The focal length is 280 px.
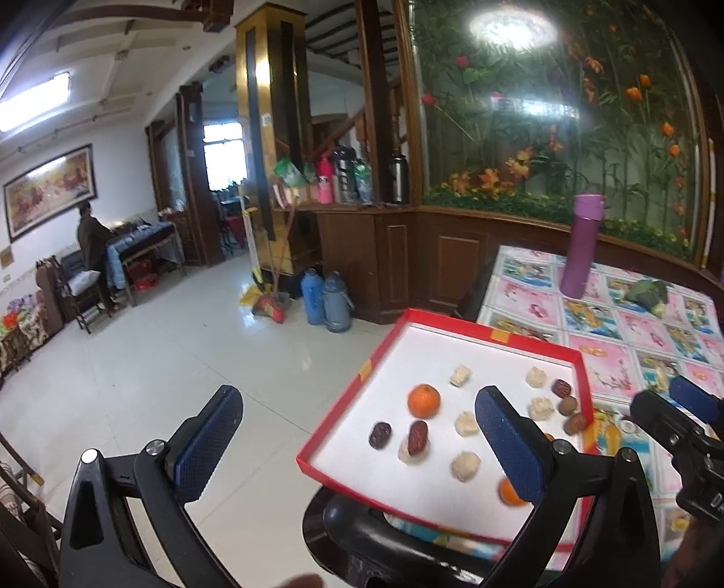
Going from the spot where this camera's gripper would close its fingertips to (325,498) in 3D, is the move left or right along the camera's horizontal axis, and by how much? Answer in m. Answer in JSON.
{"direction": "left", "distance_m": 0.030}

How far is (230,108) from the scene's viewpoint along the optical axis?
3.65 metres

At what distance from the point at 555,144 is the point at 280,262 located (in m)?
2.00

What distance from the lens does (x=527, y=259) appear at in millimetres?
629

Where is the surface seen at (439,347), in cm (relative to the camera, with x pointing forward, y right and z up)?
(35.2, 10.5, -5.4)

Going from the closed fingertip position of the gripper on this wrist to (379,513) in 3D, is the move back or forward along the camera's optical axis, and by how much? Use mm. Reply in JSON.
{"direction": "forward", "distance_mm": 52}

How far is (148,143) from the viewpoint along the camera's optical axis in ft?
9.85

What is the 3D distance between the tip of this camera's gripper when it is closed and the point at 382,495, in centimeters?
13.6

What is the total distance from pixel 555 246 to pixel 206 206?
363.7 centimetres

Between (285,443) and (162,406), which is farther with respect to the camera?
(162,406)

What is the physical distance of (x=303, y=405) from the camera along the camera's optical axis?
4.158ft

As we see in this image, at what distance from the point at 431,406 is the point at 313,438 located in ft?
0.36

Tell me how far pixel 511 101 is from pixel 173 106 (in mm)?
4227

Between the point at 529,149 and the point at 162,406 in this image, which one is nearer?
the point at 529,149

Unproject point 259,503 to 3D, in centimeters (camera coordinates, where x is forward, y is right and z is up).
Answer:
(81.4, -37.5, -74.5)

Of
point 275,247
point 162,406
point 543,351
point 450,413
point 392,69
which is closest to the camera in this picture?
point 450,413

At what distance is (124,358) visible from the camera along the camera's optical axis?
161.1cm

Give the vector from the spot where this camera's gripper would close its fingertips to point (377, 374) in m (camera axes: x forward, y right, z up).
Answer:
(0.186, 0.021, -0.044)

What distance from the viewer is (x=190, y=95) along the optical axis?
7.225 ft

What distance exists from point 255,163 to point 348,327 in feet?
4.73

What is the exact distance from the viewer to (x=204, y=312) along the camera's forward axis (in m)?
2.19

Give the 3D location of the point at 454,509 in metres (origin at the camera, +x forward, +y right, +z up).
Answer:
(0.172, 0.077, -0.164)

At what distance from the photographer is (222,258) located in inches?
134.56

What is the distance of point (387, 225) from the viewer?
4.961 feet

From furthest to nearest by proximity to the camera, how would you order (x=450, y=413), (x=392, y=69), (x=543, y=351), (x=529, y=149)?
(x=392, y=69), (x=529, y=149), (x=543, y=351), (x=450, y=413)

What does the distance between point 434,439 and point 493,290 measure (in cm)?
35.4

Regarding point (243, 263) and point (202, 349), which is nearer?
point (202, 349)
